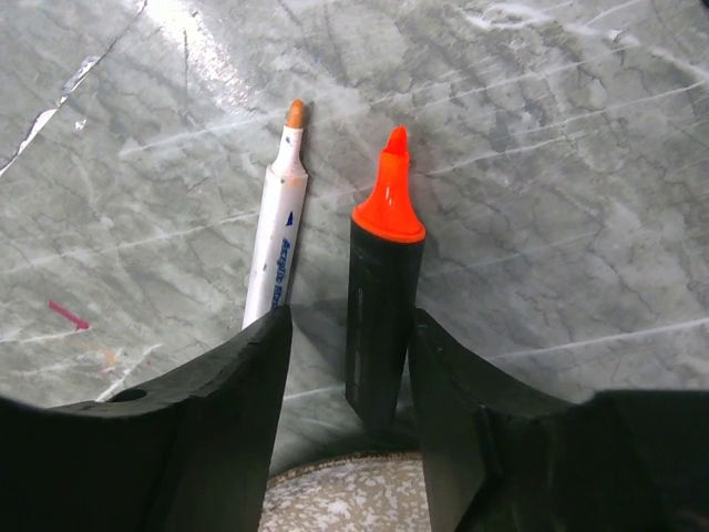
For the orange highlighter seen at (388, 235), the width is 2 centimetres.
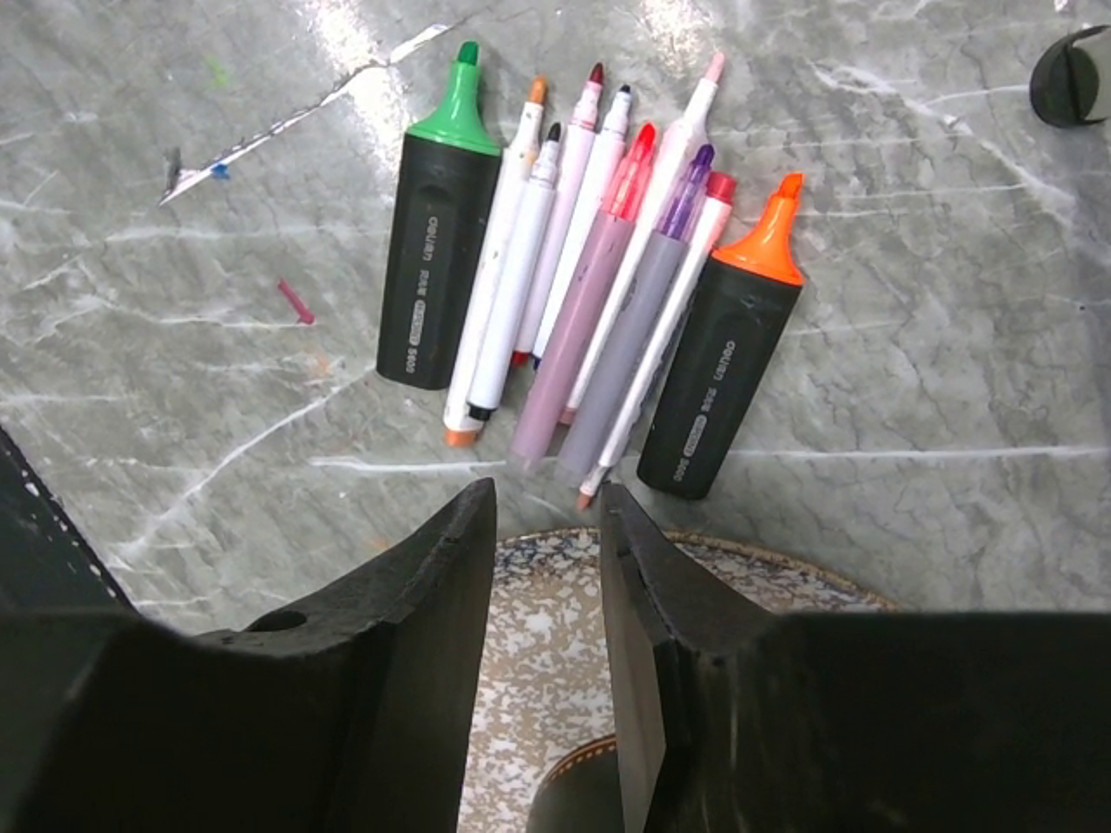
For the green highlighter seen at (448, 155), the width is 3 centimetres.
